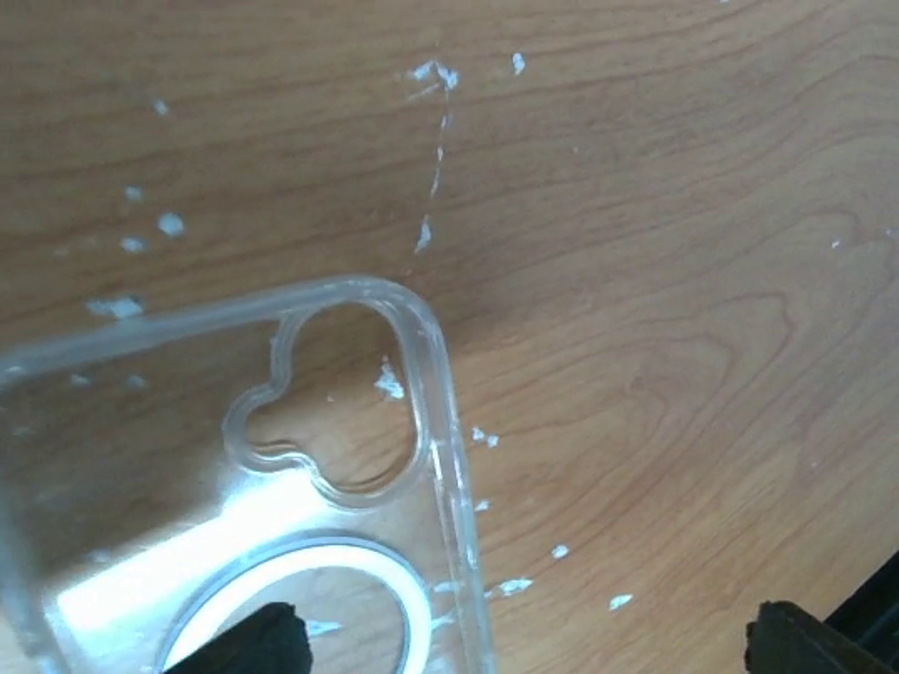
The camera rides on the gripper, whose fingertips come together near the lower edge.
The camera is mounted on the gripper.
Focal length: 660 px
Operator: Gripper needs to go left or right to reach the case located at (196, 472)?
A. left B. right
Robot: A.
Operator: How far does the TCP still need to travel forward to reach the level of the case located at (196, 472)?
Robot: 2.7 centimeters
